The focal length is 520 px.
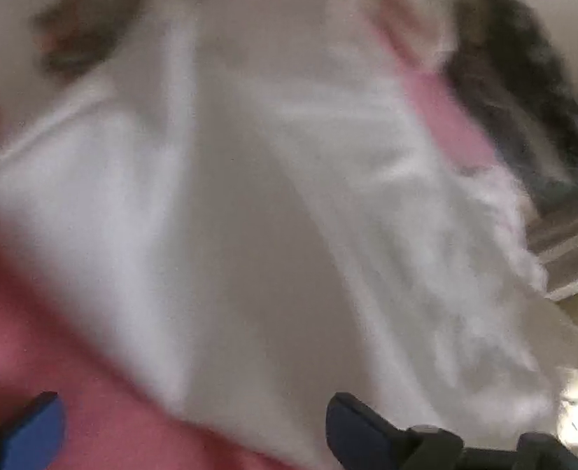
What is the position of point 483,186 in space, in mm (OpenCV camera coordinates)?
(203, -51, 518)

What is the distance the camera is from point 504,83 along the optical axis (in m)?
0.599

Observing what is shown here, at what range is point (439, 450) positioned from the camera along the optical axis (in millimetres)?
92

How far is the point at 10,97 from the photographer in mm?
165

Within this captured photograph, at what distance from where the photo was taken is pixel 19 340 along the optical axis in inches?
5.39

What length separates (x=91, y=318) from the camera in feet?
0.482

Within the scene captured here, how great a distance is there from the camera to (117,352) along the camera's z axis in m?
0.153

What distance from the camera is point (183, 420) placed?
16.9cm

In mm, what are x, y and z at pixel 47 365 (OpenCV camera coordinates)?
(-71, 39, 141)

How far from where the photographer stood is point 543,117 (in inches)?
23.89

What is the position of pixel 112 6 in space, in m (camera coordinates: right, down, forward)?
(-0.080, -0.112, 0.227)

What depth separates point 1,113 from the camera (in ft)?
0.524
